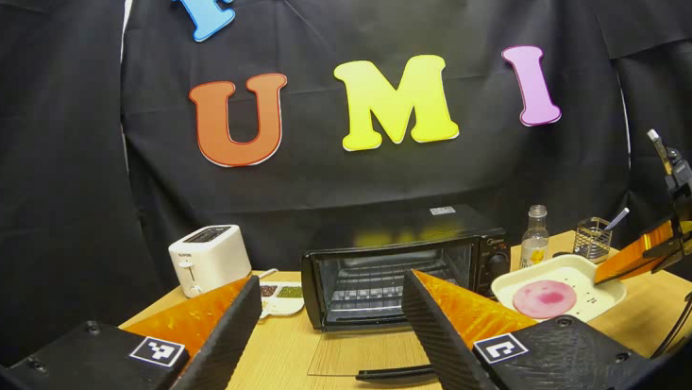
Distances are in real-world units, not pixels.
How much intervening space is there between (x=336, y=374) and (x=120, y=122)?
0.989 m

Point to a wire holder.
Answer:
(594,240)

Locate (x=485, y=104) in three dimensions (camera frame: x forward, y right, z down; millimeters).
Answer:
(796, 424, -291)

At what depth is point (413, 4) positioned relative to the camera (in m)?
0.783

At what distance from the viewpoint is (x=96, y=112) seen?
652 millimetres

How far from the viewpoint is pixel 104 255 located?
0.680 m

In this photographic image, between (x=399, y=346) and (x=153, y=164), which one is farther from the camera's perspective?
(x=153, y=164)

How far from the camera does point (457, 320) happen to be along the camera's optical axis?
10.1 cm

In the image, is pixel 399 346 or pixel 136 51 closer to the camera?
pixel 399 346

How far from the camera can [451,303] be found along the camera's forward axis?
0.116 metres

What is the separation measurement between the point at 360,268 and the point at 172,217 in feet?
2.104

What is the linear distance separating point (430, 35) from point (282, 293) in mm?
938

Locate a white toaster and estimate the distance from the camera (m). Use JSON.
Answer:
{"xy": [210, 258], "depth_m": 0.603}

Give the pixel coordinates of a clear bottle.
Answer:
(536,238)

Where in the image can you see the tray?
[596, 305]

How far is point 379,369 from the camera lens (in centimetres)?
40.0

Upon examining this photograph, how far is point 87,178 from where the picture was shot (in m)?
0.636

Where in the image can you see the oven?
(394,270)

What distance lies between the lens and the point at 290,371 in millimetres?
410

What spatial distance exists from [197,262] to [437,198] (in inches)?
25.75

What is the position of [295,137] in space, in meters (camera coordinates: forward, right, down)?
(0.851, -0.145, -0.188)

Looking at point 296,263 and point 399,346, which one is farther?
point 296,263
